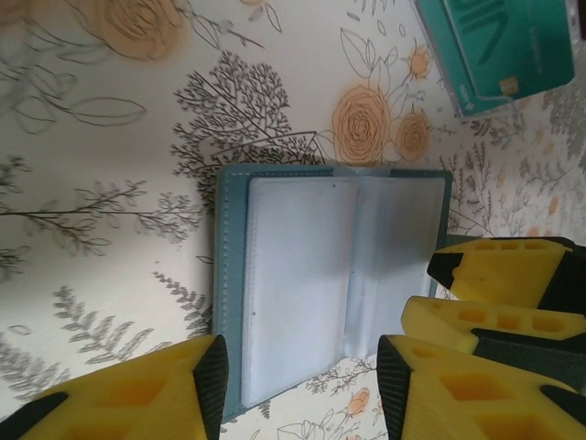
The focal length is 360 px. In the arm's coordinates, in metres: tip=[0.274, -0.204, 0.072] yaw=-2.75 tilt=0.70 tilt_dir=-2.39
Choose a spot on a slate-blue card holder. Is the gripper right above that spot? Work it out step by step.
Slate-blue card holder: at (320, 284)
Going straight down, the gripper lands at: (221, 292)
Offset right in the image ≈ 0.048 m
Offset up in the image ≈ -0.010 m, ignoring height (the point only appears above the landing spot because of the viewpoint)
Image right, in the arm's axes = (cos(yaw), sin(yaw)) = (cos(-2.75), sin(-2.75)) = (-0.924, -0.382)
Image up, in the arm's axes = (-sin(yaw), cos(yaw)) = (0.382, -0.924)
Move = offset right * image right + offset up * image up = 0.048 * (-0.924, -0.382) + (-0.010) * (0.382, -0.924) = (-0.048, -0.009) m
New position = tip + move = (0.274, -0.204) + (-0.048, -0.009) = (0.226, -0.213) m
Distance to move = sqrt((-0.048)^2 + (-0.009)^2) = 0.049 m
Lined up (within 0.02 m)? 0.049 >= 0.02, so no
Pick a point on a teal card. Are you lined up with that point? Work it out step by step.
Teal card: at (499, 46)
Going straight down, the gripper lands at: (221, 292)
Offset right in the image ≈ 0.153 m
Offset up in the image ≈ 0.099 m
Image right, in the arm's axes = (cos(yaw), sin(yaw)) = (cos(-2.75), sin(-2.75)) = (-0.924, -0.382)
Image up, in the arm's axes = (-sin(yaw), cos(yaw)) = (0.382, -0.924)
Move = offset right * image right + offset up * image up = 0.153 * (-0.924, -0.382) + 0.099 * (0.382, -0.924) = (-0.104, -0.150) m
New position = tip + move = (0.274, -0.204) + (-0.104, -0.150) = (0.170, -0.354) m
Distance to move = sqrt((-0.104)^2 + (-0.150)^2) = 0.183 m
Lined up (within 0.02 m)? 0.183 >= 0.02, so no
